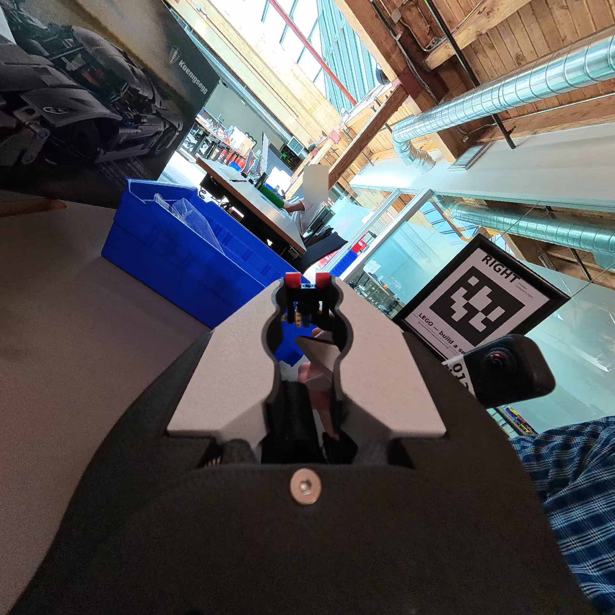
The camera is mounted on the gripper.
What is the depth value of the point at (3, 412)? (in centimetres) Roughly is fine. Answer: 16 cm
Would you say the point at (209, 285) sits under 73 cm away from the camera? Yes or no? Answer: yes
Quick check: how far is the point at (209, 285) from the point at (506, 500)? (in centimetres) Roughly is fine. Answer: 33 cm
